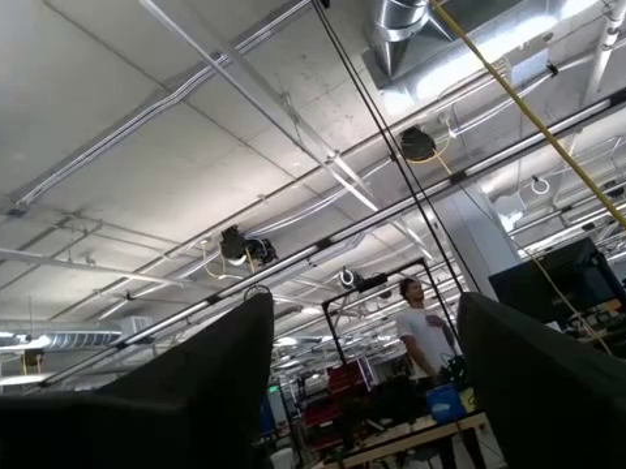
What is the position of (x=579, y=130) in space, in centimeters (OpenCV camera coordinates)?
(206.7, -80.2, 320.6)

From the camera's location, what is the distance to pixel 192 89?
2.319 m

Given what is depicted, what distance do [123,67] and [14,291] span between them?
8.117 ft

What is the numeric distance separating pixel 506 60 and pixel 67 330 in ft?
15.062

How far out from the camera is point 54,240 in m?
3.134

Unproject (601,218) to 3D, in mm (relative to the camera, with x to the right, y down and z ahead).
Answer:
(3117, -174, 4452)

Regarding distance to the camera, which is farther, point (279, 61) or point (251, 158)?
point (251, 158)

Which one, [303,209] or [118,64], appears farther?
[303,209]

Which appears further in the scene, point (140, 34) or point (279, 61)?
point (279, 61)

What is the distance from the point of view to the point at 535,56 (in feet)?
11.044

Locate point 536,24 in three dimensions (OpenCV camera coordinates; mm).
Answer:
(1284, -1207, 2382)

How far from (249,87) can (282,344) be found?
10.526 ft

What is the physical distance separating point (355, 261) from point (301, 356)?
1.303 metres

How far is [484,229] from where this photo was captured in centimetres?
383.5

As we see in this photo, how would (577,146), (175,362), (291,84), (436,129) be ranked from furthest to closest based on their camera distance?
1. (577,146)
2. (436,129)
3. (291,84)
4. (175,362)

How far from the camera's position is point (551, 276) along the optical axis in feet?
7.592

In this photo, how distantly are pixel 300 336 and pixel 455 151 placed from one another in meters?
2.674

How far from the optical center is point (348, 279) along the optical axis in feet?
16.392

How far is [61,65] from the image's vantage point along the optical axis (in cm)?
198.6

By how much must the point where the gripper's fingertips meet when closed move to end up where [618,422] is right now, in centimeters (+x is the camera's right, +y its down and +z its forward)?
(2.7, 0.6, -5.5)

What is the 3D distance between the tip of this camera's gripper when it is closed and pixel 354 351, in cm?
458.6

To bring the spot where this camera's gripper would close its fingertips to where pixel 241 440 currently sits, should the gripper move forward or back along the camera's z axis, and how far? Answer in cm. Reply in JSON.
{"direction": "back", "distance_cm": 3.1}

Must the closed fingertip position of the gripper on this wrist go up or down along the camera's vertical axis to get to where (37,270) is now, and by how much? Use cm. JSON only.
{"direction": "down", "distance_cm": 26.7}

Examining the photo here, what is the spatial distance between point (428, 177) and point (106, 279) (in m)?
3.147

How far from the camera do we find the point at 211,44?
6.769 ft

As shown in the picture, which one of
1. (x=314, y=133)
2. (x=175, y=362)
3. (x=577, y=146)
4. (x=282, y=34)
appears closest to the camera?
(x=175, y=362)

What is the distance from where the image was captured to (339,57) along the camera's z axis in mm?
2527
